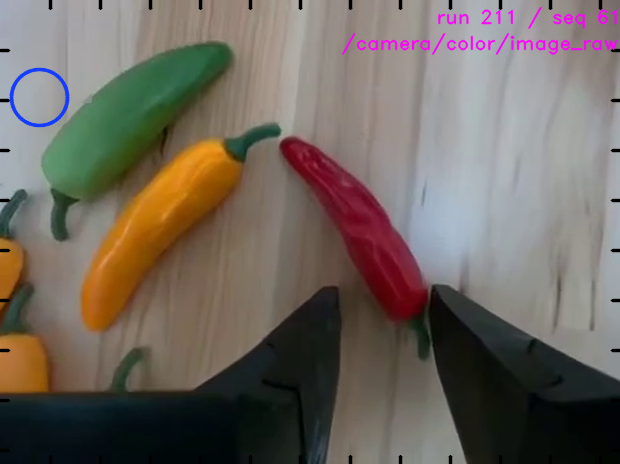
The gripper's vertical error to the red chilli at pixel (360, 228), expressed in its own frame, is 0.021 m up.
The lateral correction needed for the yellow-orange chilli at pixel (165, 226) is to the left.
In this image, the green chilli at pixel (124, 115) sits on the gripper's left.
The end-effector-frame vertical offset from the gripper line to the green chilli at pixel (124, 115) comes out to 0.047 m up.
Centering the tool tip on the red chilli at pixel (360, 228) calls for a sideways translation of 0.007 m to the left.
